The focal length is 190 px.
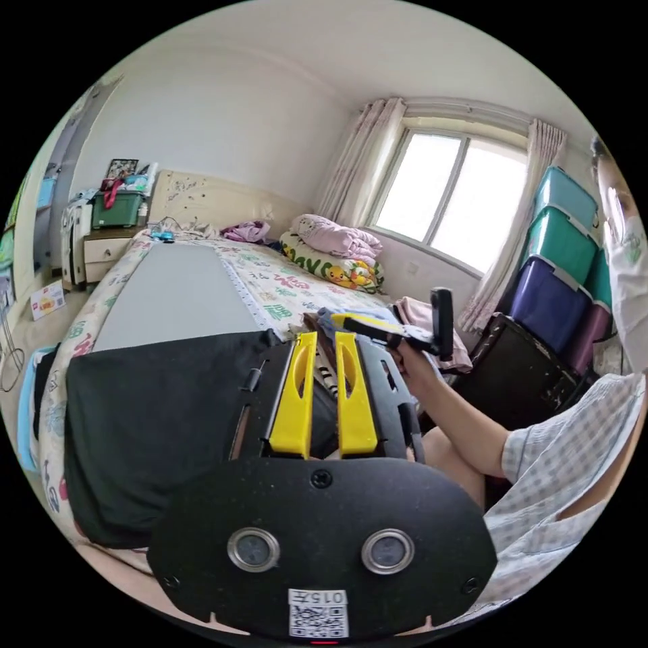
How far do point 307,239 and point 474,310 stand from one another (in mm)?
1612

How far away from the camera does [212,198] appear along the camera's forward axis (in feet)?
5.412

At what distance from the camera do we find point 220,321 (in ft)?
1.789

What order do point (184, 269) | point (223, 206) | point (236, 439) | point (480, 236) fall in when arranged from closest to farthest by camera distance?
point (236, 439) < point (184, 269) < point (480, 236) < point (223, 206)

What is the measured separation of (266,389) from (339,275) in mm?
1477

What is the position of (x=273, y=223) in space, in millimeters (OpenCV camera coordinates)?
(-721, -1450, 2295)

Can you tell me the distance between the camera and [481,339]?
45.46 inches

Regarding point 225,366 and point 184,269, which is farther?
point 184,269

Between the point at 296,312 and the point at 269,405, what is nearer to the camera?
the point at 269,405

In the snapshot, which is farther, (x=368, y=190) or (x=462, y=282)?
(x=368, y=190)

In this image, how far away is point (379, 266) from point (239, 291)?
1.470 metres

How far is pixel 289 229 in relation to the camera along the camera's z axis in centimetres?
194.9

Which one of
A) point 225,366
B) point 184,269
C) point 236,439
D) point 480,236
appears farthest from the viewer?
point 480,236

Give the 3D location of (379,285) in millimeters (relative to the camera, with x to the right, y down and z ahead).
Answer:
(574, -467, 1961)

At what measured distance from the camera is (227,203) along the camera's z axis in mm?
1796

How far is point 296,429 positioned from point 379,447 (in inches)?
1.24

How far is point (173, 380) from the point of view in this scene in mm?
303

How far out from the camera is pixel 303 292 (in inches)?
41.84

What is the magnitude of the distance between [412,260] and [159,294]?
6.445 feet

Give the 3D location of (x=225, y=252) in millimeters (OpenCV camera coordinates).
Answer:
(-820, -628, 1341)

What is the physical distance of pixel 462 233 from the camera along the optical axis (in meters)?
1.469

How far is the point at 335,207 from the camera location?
2.175 metres

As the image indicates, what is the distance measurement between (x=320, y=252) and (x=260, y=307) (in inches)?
42.73
